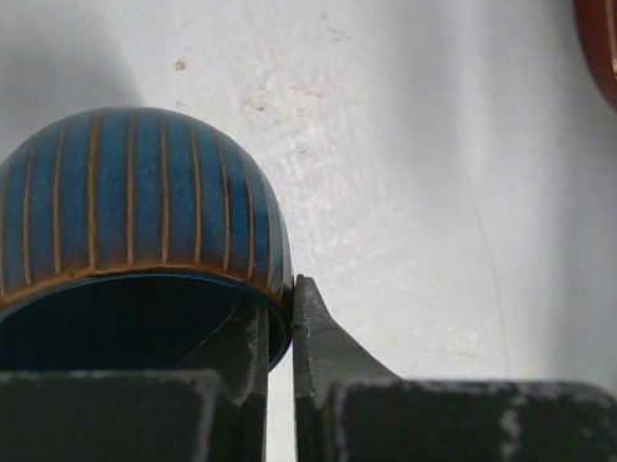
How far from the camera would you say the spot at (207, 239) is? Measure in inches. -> Roughly 4.2 in from the viewpoint.
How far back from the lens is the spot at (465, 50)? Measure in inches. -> Close to 9.7 in.
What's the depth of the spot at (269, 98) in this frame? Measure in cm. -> Around 21.4 cm.
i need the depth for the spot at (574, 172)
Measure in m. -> It's roughly 0.311 m from the lens.
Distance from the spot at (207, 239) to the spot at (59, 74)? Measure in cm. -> Straight line: 11.6 cm.
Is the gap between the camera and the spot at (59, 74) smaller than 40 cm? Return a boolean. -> true
